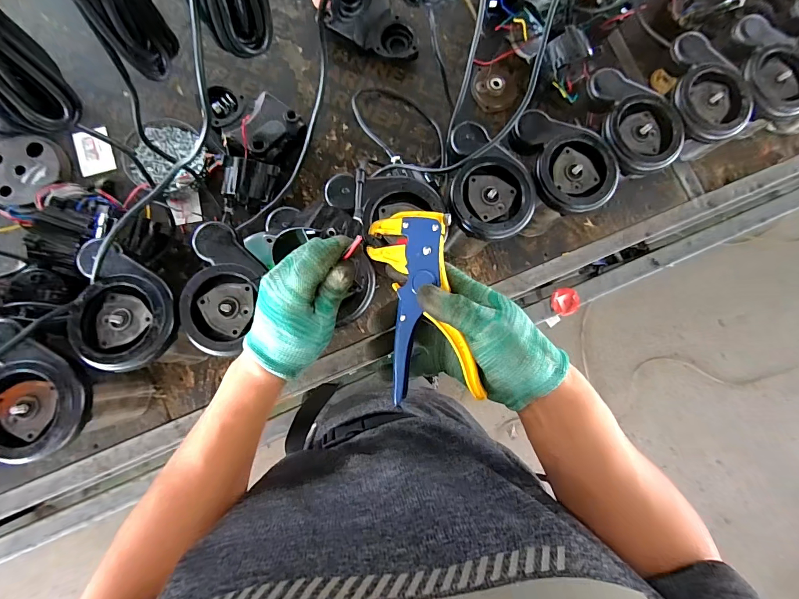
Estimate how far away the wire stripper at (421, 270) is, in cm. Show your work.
Edge pixels: (442, 212), (475, 399)
Real size ≈ 16.8 cm
Apparent size = √((475 - 442)² + (399 - 212)²) = 190 px
Focal length ≈ 370 px
Depth = focal length × real size / apparent size = 370 × 16.8 / 190 = 32.7 cm
